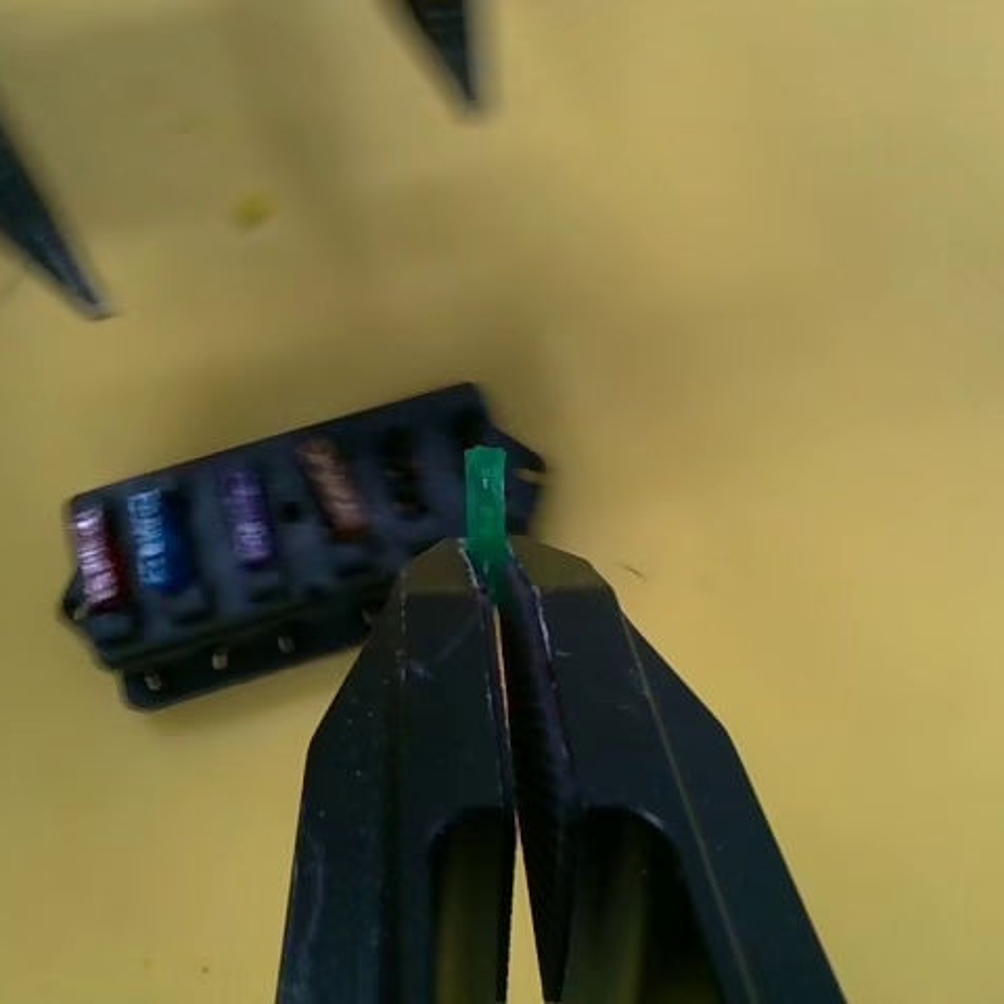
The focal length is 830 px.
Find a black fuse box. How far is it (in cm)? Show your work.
Position in the image: (241, 563)
Opposite edges: (271, 437), (338, 649)
Span in pixels = √((338 − 271)² + (649 − 437)²) = 222 px
Physical span ≈ 4.5 cm
Depth = focal length × physical span ÷ span in pixels = 830 × 4.5 ÷ 222 = 16.8 cm
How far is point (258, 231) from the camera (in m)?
0.21
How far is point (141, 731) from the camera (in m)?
0.17
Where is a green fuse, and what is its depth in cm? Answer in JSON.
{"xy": [484, 461], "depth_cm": 9.8}
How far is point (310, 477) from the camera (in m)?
0.16
